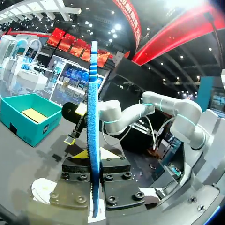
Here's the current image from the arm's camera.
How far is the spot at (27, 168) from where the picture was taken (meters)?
0.2 metres
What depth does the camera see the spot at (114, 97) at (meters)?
2.6 metres
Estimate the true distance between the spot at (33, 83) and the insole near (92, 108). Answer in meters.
5.3 metres
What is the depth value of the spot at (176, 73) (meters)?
4.8 metres
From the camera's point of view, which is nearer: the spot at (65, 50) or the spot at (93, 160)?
the spot at (93, 160)
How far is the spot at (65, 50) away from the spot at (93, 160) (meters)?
6.6 metres
